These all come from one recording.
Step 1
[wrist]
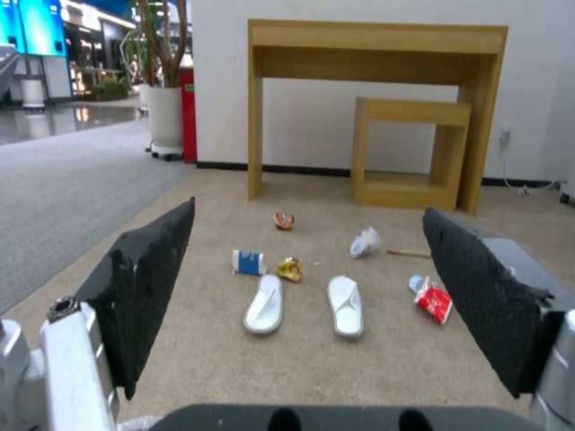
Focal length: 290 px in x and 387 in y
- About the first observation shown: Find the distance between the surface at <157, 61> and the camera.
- 8.1 feet
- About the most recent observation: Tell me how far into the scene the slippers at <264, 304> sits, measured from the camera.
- 2.8 feet
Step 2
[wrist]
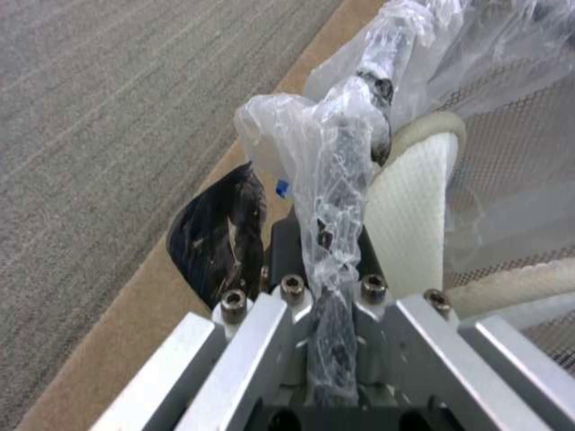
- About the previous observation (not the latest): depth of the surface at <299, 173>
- 7.4 feet
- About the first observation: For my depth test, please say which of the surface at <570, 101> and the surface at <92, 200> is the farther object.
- The surface at <570, 101>
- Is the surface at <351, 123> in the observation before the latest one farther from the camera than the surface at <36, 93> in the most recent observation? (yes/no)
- Yes
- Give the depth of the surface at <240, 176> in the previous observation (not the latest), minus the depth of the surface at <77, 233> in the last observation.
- 5.5 feet
